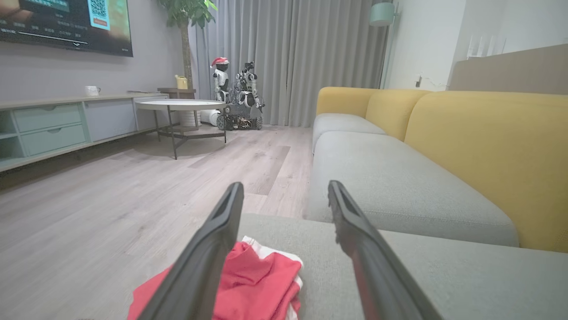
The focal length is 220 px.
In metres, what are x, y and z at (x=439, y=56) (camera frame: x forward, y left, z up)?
(1.693, -1.253, 0.908)

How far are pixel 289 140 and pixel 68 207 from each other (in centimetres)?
214.5

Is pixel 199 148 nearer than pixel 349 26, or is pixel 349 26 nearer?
pixel 199 148

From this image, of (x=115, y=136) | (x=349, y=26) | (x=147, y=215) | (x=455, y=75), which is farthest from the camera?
(x=349, y=26)

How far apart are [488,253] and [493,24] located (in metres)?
1.864

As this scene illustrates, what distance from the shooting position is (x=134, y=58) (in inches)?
91.77

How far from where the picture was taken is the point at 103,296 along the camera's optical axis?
665mm

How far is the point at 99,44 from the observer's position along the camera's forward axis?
6.147 ft

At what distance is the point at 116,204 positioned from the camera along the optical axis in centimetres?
116.5

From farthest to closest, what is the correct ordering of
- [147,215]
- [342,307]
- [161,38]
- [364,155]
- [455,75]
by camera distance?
[161,38] > [455,75] > [147,215] > [364,155] > [342,307]

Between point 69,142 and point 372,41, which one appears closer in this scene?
point 69,142

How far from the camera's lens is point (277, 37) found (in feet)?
11.000

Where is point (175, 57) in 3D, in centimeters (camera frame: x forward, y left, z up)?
(301.8, 152.6, 157.8)

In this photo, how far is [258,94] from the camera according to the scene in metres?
3.653

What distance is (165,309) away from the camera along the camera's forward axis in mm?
52

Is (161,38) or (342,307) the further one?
(161,38)

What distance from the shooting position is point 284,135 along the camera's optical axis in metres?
3.012

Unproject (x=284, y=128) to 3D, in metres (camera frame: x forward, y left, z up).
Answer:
(3.535, -0.011, 0.668)

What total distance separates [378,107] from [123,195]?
2216mm

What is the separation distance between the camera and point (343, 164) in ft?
2.816

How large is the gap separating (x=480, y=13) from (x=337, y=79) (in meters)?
2.139

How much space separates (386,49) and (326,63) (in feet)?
2.876

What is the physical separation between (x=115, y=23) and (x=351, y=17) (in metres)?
2.971
